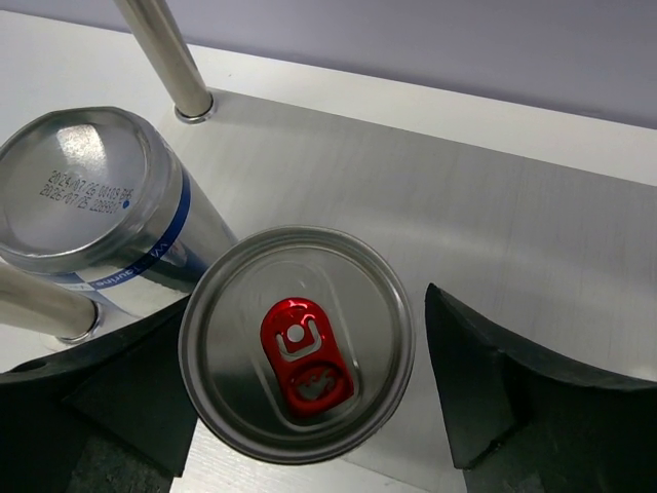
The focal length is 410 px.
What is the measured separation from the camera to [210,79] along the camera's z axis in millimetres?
369

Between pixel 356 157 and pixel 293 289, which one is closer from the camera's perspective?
pixel 293 289

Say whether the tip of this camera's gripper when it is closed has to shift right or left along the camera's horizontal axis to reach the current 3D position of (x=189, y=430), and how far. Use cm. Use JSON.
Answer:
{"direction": "left", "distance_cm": 3.7}

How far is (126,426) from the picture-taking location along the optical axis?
83mm

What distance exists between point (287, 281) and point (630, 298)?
202 millimetres

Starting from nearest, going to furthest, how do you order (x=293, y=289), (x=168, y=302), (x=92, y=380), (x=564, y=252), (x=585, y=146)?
1. (x=92, y=380)
2. (x=293, y=289)
3. (x=168, y=302)
4. (x=564, y=252)
5. (x=585, y=146)

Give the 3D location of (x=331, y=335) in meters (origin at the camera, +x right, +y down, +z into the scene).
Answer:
(-0.001, 0.019, 0.085)

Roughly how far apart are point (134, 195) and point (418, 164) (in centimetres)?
18.2

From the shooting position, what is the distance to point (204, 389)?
8.4 cm

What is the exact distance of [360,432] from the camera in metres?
0.08

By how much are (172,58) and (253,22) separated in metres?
0.14

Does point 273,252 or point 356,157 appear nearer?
point 273,252

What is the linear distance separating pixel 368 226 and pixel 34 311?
17.2cm

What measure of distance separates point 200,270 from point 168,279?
0.046ft

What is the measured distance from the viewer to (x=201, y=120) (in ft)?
0.90

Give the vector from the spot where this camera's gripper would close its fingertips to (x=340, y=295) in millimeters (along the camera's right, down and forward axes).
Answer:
(6, -7, -60)

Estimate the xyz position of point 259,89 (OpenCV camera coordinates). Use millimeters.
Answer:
(-69, -137, 358)

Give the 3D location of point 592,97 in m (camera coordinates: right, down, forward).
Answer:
(0.204, -0.117, 0.317)

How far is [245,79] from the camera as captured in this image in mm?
365

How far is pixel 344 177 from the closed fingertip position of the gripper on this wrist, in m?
0.12

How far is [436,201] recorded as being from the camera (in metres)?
0.24

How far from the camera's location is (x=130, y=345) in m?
0.09

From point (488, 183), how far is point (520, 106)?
133 millimetres

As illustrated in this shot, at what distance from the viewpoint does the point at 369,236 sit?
23.3 centimetres

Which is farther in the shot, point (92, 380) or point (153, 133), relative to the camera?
point (153, 133)

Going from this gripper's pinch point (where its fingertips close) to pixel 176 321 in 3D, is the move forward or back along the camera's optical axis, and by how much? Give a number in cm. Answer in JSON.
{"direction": "back", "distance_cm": 4.5}

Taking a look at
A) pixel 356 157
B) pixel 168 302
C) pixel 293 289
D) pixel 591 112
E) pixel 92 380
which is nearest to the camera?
pixel 92 380
